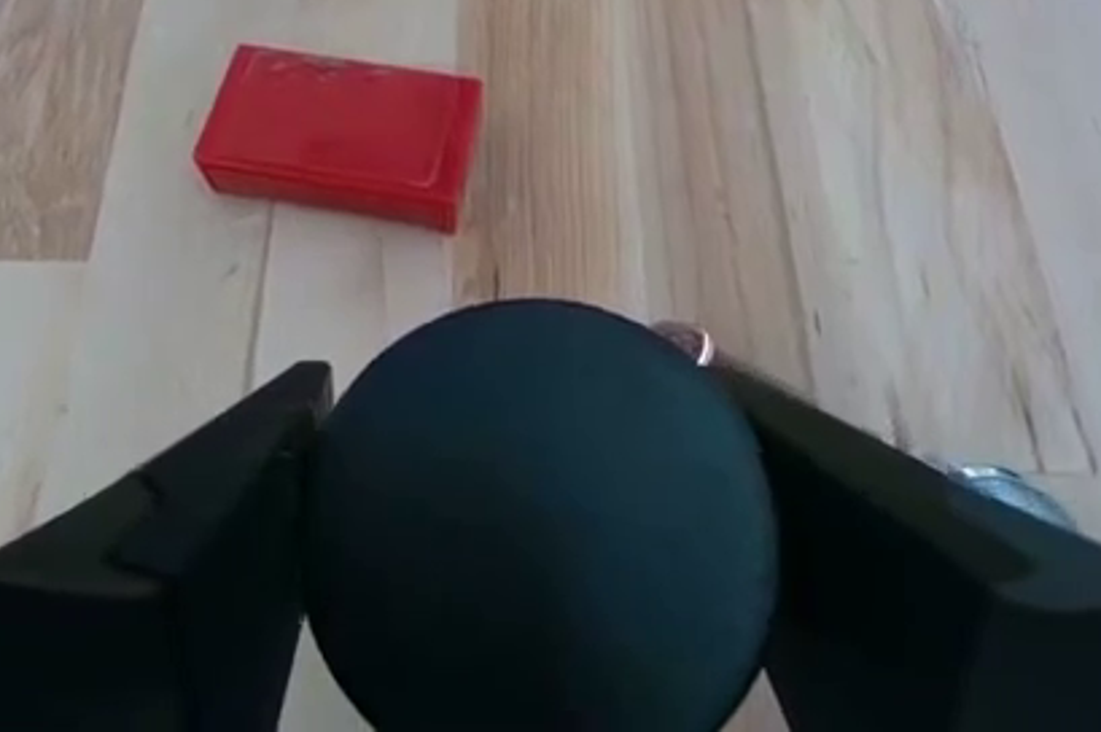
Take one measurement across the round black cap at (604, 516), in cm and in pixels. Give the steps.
True size ≈ 4.2 cm
Edge pixels: (310, 516), (771, 516)
Apparent size = 771 - 310 = 461 px
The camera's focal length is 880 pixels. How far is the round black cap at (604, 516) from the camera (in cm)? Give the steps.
Distance from the camera = focal length * true size / apparent size = 880 * 4.2 / 461 = 8.0 cm
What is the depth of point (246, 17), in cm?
23.9
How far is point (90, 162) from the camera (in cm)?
22.2
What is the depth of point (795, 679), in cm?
8.2
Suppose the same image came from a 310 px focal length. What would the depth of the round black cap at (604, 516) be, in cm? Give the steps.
Distance from the camera = focal length * true size / apparent size = 310 * 4.2 / 461 = 2.8 cm
